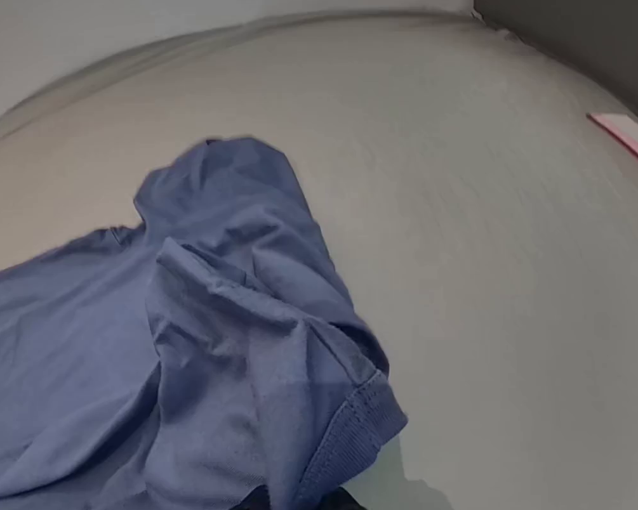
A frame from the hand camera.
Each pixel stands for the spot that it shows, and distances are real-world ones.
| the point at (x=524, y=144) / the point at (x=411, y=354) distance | 35.5 centimeters |
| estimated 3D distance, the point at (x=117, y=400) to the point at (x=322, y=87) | 52.8 centimeters |
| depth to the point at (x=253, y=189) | 34.7 centimeters |
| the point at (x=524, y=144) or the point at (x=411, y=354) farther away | The point at (x=524, y=144) |
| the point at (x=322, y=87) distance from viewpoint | 55.5 centimeters |
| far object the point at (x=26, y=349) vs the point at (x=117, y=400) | The point at (x=26, y=349) |
